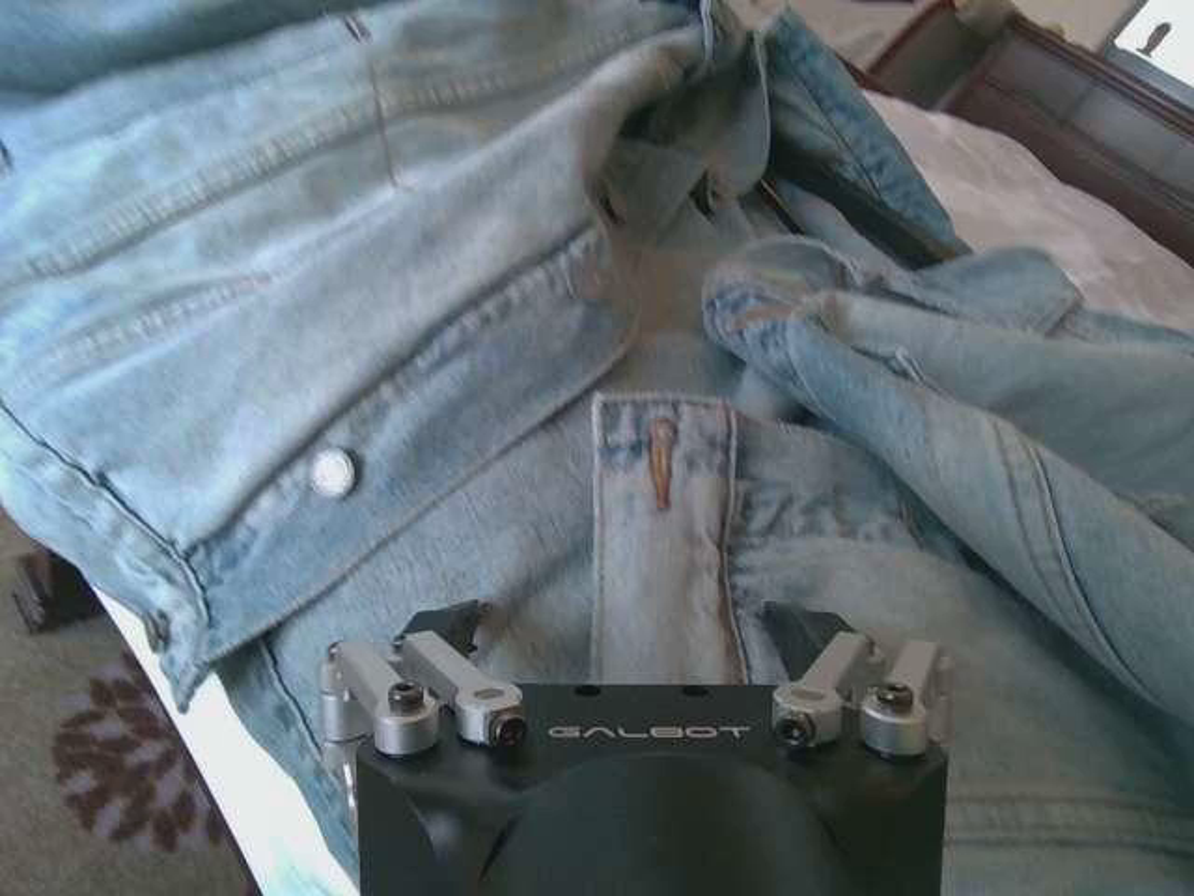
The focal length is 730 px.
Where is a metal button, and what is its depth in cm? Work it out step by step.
Pixel: (334, 471)
Opposite edges: (311, 464), (359, 480)
Apparent size = sqrt((359 - 311)**2 + (480 - 464)**2) = 51 px
Physical size ~ 1.6 cm
Distance from the camera = focal length * physical size / apparent size = 730 * 1.6 / 51 = 22.9 cm
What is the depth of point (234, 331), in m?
0.239
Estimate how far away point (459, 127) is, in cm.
28.1
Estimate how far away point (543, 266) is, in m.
0.228
